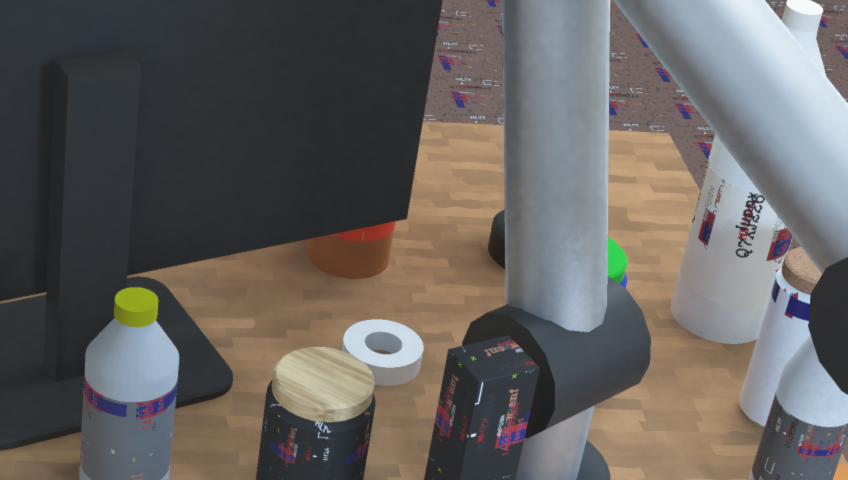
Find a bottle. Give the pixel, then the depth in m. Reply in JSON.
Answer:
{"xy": [129, 394], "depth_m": 1.251}

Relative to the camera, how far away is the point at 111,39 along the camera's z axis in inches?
50.77

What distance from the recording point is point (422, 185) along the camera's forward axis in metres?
1.753

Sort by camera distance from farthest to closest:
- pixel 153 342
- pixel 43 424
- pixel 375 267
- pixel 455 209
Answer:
pixel 455 209, pixel 375 267, pixel 43 424, pixel 153 342

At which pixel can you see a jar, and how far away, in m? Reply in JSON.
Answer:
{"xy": [317, 417], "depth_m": 1.252}

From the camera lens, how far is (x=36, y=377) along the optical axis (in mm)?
1400

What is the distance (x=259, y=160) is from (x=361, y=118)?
0.308ft

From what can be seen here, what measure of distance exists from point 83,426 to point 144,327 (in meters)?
0.100

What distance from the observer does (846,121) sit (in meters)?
1.043

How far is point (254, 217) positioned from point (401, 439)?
0.216 meters

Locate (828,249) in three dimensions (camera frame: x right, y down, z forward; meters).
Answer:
(0.232, 0.005, 1.029)

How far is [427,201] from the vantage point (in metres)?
1.728

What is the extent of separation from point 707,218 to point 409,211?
11.92 inches

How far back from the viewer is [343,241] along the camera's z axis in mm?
1576

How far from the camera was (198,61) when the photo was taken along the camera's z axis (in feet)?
4.399

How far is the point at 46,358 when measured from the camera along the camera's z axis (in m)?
1.407

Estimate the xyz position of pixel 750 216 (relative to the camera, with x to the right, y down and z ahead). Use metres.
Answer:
(0.278, -0.020, 1.525)

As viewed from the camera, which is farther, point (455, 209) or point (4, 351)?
point (455, 209)
